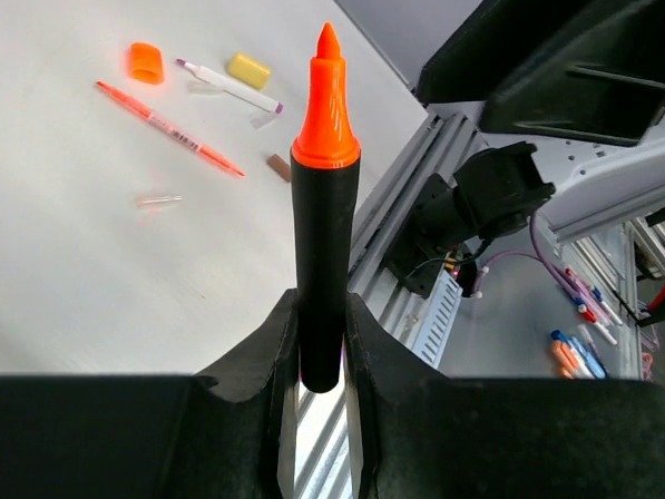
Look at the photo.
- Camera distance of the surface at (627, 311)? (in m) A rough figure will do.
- The camera is 0.88m from the surface at (627, 311).
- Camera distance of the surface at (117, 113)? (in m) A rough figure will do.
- The camera is 0.35m from the surface at (117, 113).
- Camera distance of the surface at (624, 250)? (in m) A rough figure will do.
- The camera is 1.02m from the surface at (624, 250).
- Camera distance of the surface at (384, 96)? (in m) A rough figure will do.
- The camera is 0.62m from the surface at (384, 96).
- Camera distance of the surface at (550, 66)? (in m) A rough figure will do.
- The camera is 0.14m from the surface at (550, 66).
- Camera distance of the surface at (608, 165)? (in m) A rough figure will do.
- The camera is 0.43m from the surface at (608, 165).
